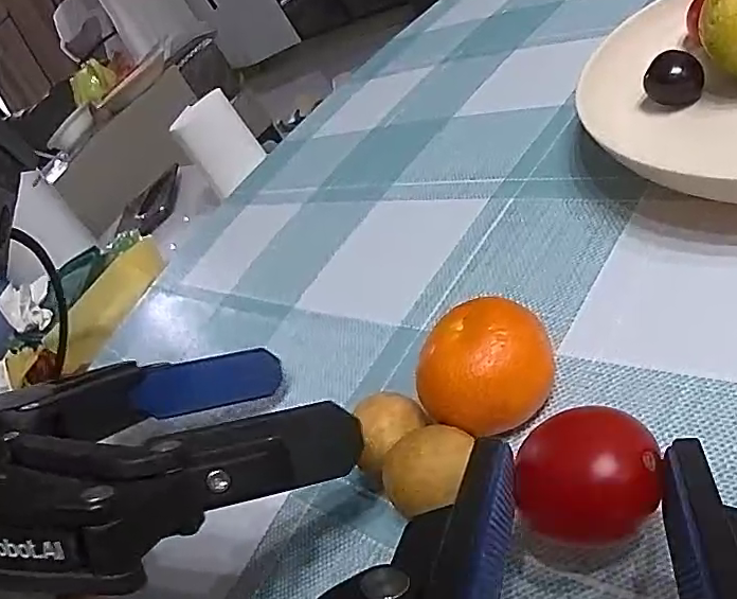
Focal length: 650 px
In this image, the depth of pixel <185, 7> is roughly three hundred twenty-four centimetres.
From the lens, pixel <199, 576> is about twenty-two centimetres away.
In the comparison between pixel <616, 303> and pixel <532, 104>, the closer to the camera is pixel <616, 303>.
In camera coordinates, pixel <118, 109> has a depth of one hundred twenty-seven centimetres.
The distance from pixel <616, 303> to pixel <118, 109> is one hundred thirty centimetres.
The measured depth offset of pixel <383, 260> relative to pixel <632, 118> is five centimetres.
